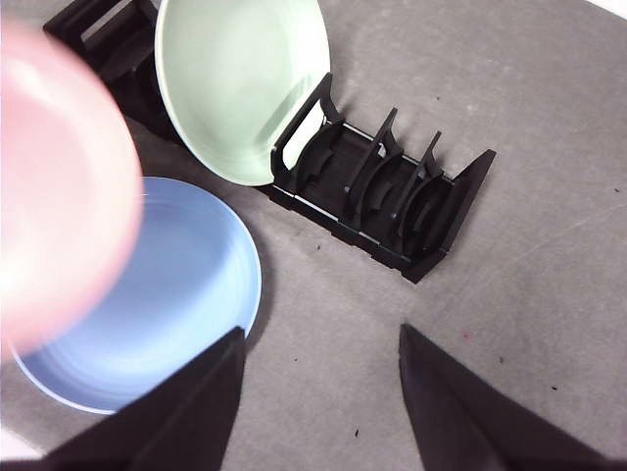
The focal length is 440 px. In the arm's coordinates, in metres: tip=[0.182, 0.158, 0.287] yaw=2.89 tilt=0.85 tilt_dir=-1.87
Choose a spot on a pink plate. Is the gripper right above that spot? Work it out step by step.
Pink plate: at (71, 164)
Going straight down, the gripper lands at: (299, 420)
Error right in the image ≈ -0.149 m
Error up in the image ≈ 0.130 m
Image right, in the arm's axes = (cos(yaw), sin(yaw)) = (cos(2.89), sin(2.89)) = (-0.969, 0.249)
Image up, in the arm's axes = (-sin(yaw), cos(yaw)) = (-0.249, -0.969)
Move = error right × image right + error up × image up = -0.149 × (-0.969, 0.249) + 0.130 × (-0.249, -0.969) = (0.112, -0.163) m
Target = tip + move = (0.182, 0.158) + (0.112, -0.163) = (0.294, -0.005) m
Length of the move = √(0.112² + (-0.163)²) = 0.198 m
Lined up (within 0.02 m)? 0.198 ≥ 0.02, so no
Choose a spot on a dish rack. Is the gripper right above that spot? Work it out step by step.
Dish rack: at (404, 193)
Going straight down, the gripper lands at: (299, 420)
Error right in the image ≈ 0.080 m
Error up in the image ≈ 0.173 m
Image right, in the arm's axes = (cos(yaw), sin(yaw)) = (cos(2.89), sin(2.89)) = (-0.969, 0.249)
Image up, in the arm's axes = (-sin(yaw), cos(yaw)) = (-0.249, -0.969)
Move = error right × image right + error up × image up = 0.080 × (-0.969, 0.249) + 0.173 × (-0.249, -0.969) = (-0.121, -0.148) m
Target = tip + move = (0.182, 0.158) + (-0.121, -0.148) = (0.061, 0.010) m
Length of the move = √((-0.121)² + (-0.148)²) = 0.191 m
Lined up (within 0.02 m)? 0.191 ≥ 0.02, so no
